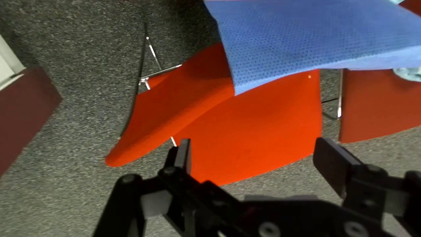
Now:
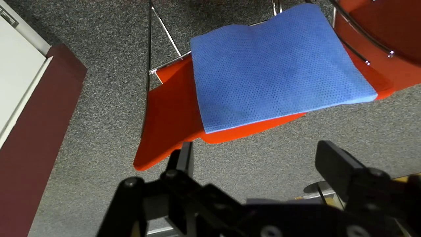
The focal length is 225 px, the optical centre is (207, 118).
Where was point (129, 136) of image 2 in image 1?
[97, 189]
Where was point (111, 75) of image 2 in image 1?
[89, 108]
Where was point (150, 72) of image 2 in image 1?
[141, 81]
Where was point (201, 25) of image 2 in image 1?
hidden
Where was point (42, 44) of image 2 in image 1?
[15, 63]
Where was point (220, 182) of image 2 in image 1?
out of view
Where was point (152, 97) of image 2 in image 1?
[141, 99]
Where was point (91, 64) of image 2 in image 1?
[69, 93]
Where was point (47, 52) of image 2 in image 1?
[19, 71]
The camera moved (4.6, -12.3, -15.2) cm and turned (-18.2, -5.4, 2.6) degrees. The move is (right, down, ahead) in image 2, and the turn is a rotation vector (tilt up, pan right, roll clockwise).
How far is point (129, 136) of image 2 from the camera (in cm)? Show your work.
Same point in image 1: (97, 189)
Lens distortion: small
With the camera's turn undone = (97, 189) rotated by (18.2, 5.4, -2.6) degrees = (128, 118)
Parallax in y = 118 − 136 = -18 px
Pixels from centre = 118 − 118 = 0 px
Depth = (focal length × move down − pixels from centre × move ahead) / parallax = (225 × (-12.3) − 0 × (-15.2)) / (-18) = (-2767.5 − 0) / (-18) = -2767.5 / (-18) = 153.8 cm
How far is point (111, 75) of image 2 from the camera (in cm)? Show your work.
Same point in image 1: (89, 108)
Lens distortion: small
With the camera's turn undone = (89, 108) rotated by (18.2, 5.4, -2.6) degrees = (107, 40)
Parallax in y = 40 − 75 = -35 px
Pixels from centre = 40 − 118 = -78 px
Depth = (focal length × move down − pixels from centre × move ahead) / parallax = (225 × (-12.3) − (-78) × (-15.2)) / (-35) = (-2767.5 − 1185.6) / (-35) = -3953.1 / (-35) = 112.9 cm
